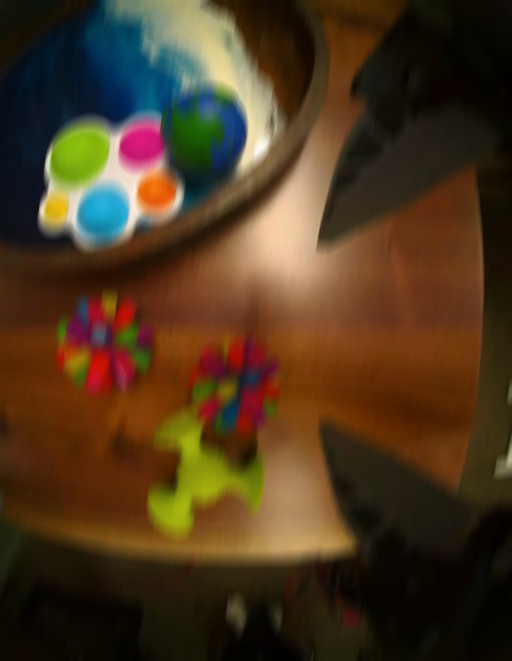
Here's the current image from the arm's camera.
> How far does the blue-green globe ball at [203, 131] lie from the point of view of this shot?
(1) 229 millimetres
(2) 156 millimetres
2
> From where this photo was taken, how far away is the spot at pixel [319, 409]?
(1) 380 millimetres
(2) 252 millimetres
2
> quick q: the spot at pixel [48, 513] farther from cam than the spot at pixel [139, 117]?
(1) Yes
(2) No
1
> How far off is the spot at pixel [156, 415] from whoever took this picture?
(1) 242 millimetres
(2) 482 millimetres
1
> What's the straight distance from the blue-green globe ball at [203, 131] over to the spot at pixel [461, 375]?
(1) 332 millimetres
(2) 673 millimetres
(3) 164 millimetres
1
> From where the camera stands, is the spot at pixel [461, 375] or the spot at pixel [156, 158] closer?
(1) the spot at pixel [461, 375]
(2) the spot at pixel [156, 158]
2
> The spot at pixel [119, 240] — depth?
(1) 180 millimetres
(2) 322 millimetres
1
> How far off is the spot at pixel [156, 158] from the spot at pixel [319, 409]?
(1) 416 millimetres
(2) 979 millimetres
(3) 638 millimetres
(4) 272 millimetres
4
